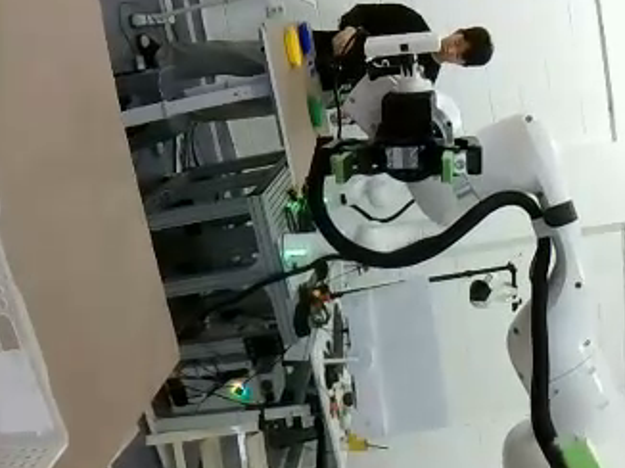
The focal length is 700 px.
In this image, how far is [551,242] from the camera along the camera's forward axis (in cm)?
72.5

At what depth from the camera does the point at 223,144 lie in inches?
171.24

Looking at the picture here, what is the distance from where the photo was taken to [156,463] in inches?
112.17

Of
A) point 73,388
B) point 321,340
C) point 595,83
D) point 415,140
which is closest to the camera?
point 415,140

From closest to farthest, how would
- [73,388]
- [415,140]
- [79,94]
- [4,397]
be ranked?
[4,397] → [415,140] → [73,388] → [79,94]

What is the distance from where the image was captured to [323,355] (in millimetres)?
2829

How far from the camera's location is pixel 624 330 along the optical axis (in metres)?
4.178

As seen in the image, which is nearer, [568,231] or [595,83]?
[568,231]

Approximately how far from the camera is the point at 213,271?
2.767m

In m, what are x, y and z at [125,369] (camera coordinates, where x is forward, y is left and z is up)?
(0.888, 0.249, -0.176)

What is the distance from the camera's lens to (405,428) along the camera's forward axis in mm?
2684

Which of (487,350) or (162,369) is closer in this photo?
(162,369)

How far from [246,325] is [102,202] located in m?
2.140

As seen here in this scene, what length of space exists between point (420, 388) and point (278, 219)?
0.856 m

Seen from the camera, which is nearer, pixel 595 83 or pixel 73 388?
pixel 73 388

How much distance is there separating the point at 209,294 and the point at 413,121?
2.382m

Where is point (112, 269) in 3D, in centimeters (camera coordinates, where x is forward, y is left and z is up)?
(89.8, 26.6, -4.4)

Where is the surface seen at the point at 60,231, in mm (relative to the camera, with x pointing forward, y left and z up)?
(781, 295, 6)

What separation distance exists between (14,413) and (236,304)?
8.091 feet

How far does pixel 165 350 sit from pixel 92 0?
1.736 feet

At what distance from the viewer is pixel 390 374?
2647 mm

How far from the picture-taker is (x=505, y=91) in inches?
155.99

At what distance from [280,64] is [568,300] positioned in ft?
5.976
